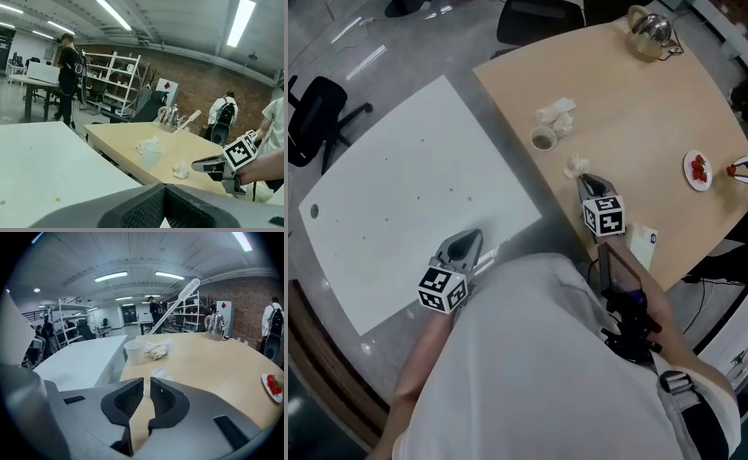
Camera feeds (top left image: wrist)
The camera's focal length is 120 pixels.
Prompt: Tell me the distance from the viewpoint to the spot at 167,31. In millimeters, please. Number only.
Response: 3074

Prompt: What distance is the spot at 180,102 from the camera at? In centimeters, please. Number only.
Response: 344.4

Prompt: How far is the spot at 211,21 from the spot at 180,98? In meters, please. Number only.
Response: 2.180

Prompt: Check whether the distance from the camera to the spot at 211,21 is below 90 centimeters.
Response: no

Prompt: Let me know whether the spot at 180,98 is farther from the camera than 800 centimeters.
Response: no

